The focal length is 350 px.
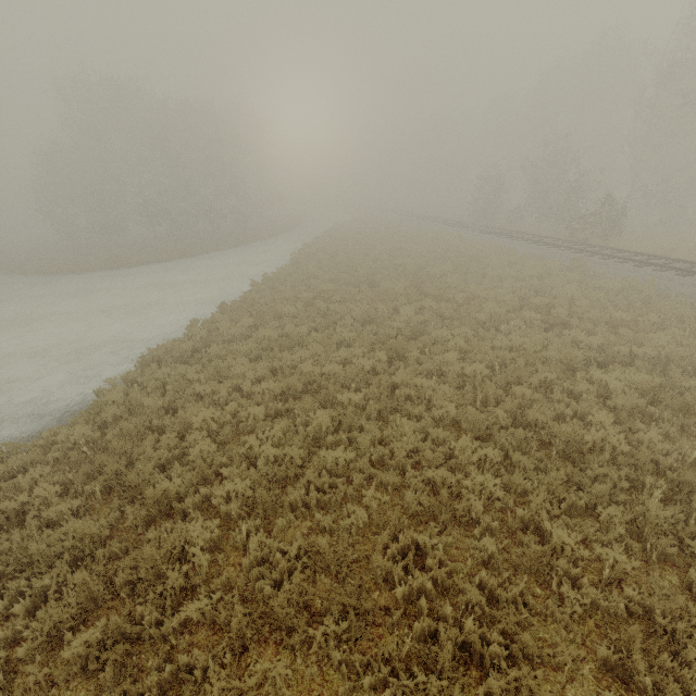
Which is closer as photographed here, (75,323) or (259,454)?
(259,454)

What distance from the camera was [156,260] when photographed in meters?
31.1

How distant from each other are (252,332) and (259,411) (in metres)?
5.38

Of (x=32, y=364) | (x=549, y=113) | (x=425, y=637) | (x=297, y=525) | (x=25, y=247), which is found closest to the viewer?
(x=425, y=637)

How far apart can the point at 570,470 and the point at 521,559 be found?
2041mm

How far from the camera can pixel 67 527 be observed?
561 cm

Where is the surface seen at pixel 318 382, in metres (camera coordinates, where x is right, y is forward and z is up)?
(-0.82, 9.51, -0.94)

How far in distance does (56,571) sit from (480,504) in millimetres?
6187

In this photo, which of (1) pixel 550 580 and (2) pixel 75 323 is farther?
(2) pixel 75 323

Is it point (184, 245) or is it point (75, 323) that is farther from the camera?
point (184, 245)

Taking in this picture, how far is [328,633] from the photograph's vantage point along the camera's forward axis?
4.11 meters

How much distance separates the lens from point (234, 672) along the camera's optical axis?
4078 mm

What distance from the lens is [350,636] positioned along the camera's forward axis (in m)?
4.29

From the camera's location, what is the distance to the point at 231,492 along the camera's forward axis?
598cm

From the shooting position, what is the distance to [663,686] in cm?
355

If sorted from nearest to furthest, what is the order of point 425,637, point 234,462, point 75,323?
1. point 425,637
2. point 234,462
3. point 75,323

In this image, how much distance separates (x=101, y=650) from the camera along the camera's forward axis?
4016mm

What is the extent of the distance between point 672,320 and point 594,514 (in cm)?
933

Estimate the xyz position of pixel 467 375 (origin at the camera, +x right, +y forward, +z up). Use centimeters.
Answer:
(317, 927, -74)

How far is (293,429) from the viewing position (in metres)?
7.72
